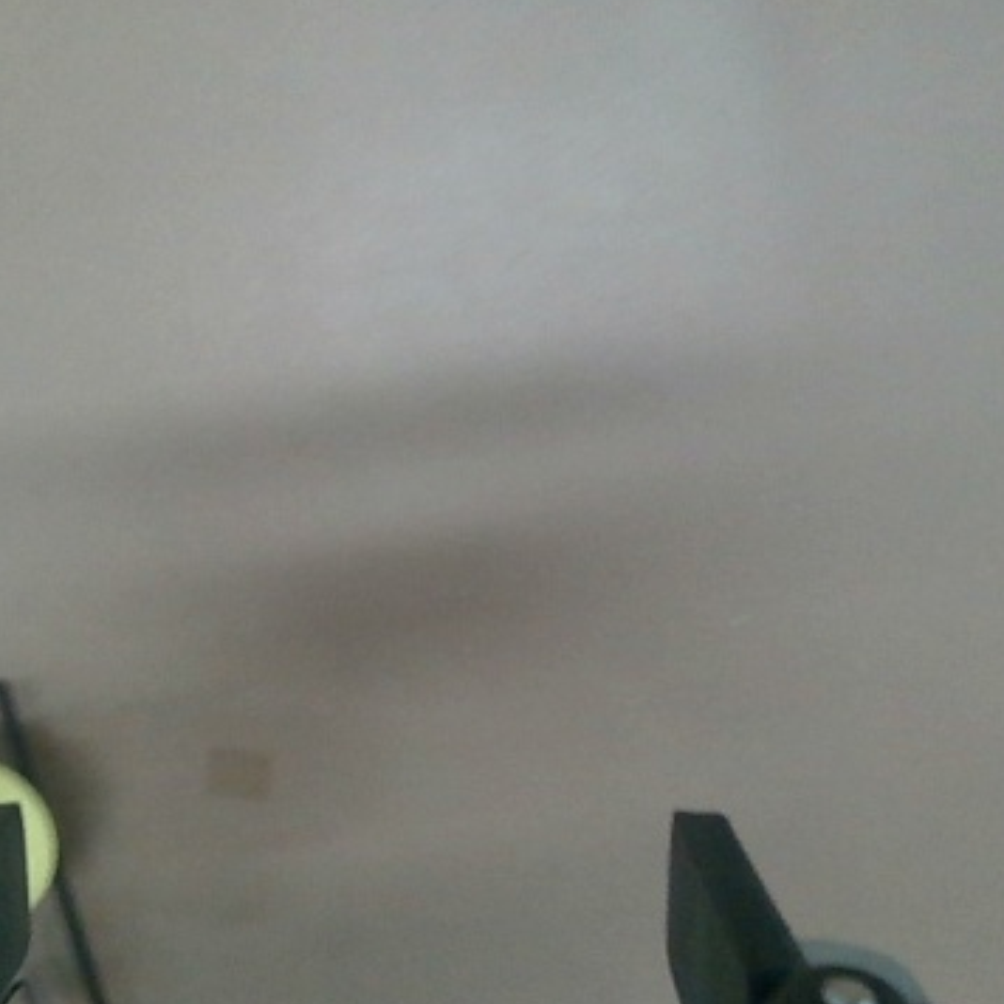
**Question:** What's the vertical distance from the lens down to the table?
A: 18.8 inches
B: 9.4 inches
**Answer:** A

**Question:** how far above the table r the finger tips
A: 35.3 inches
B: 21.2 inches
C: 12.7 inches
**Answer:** C

